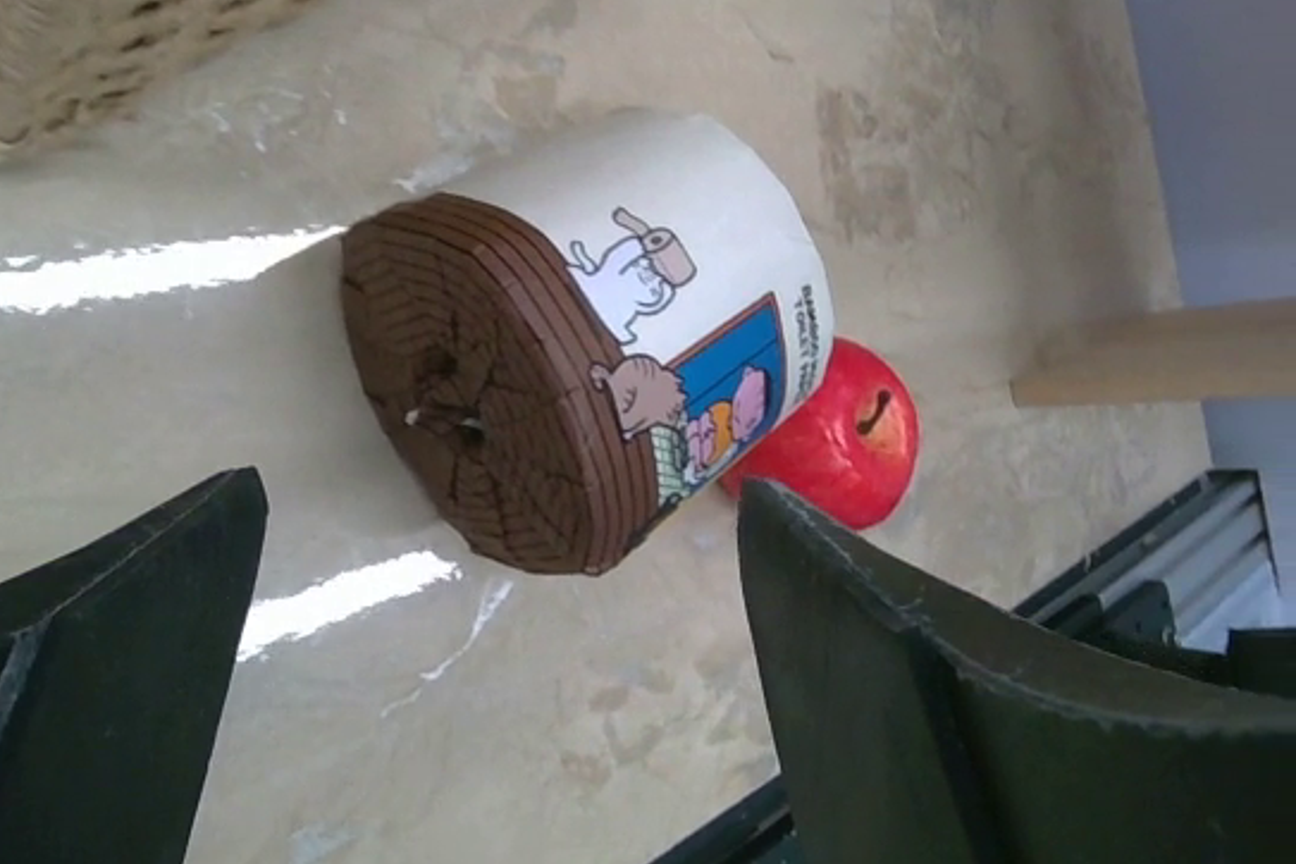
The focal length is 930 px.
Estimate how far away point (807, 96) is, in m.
0.452
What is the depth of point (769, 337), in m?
0.266
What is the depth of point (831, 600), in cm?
9.8
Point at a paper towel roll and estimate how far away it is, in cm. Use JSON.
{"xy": [593, 318], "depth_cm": 23.0}
